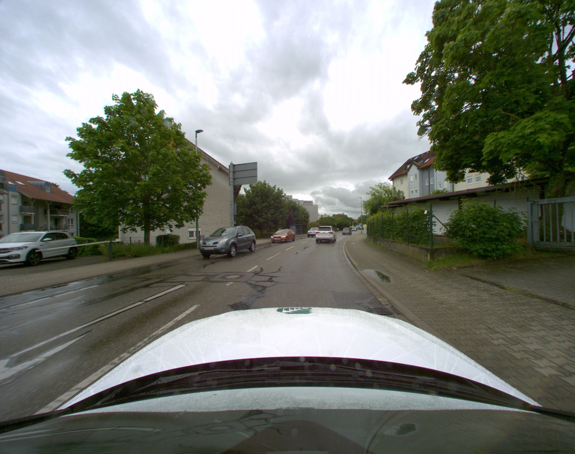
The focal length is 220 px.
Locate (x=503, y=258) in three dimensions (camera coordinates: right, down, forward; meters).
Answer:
(6.68, 1.03, 6.78)

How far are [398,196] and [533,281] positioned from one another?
136 feet

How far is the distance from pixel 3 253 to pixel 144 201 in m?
5.81

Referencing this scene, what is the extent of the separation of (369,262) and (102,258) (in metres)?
13.8

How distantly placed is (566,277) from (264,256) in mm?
10167

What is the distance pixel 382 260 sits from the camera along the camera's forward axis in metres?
9.61

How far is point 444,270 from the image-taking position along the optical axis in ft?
21.7

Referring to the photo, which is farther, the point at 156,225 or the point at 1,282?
the point at 156,225

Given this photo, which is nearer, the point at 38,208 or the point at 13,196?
the point at 13,196

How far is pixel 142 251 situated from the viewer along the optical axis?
38.8ft

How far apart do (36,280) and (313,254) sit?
10.7m

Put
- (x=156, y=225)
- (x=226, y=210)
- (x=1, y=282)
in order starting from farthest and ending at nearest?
1. (x=226, y=210)
2. (x=156, y=225)
3. (x=1, y=282)

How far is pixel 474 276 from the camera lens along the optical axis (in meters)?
5.67

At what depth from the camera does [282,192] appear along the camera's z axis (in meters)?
34.1

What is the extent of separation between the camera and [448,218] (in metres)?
7.08

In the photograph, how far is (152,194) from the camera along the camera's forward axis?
43.5ft

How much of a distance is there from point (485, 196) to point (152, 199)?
20.1 metres

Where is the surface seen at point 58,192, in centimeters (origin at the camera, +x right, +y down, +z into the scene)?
(-4675, -652, 4314)

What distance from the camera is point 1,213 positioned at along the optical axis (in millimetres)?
30072

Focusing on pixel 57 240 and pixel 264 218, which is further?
pixel 264 218

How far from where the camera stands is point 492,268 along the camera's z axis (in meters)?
6.31

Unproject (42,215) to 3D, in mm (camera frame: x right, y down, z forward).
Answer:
(-44418, -1735, 38292)

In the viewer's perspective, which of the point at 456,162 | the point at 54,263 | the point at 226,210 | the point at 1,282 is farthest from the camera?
the point at 226,210
